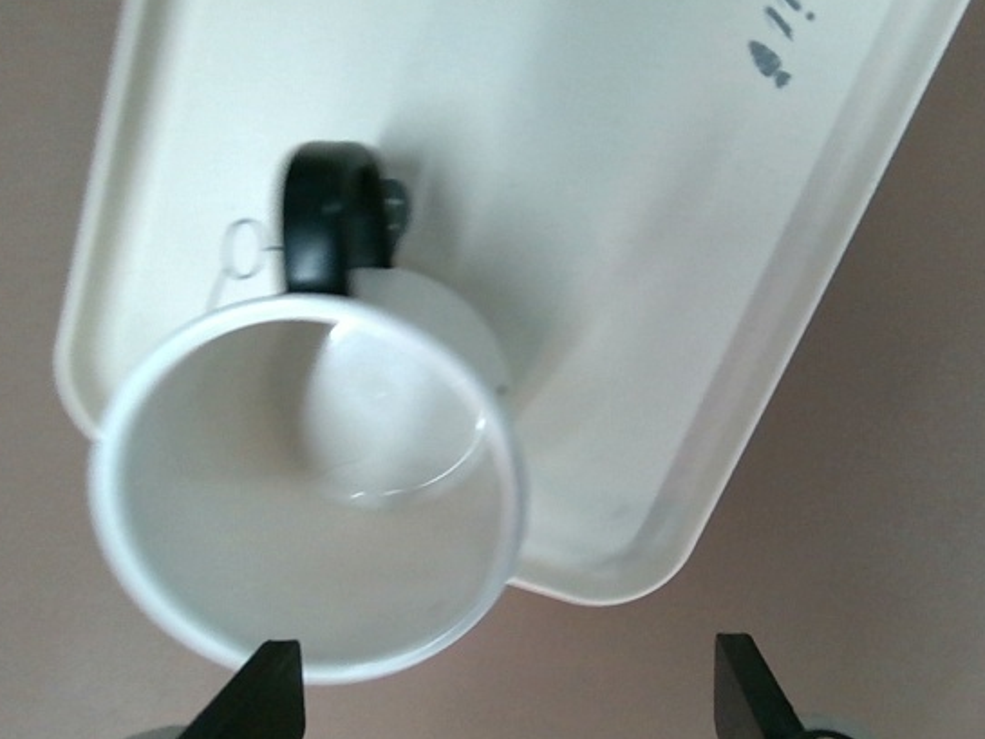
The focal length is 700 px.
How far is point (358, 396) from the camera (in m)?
0.232
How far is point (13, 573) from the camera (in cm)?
25.4
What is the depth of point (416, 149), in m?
0.217
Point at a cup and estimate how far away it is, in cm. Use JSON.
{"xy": [308, 490], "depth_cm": 21.3}
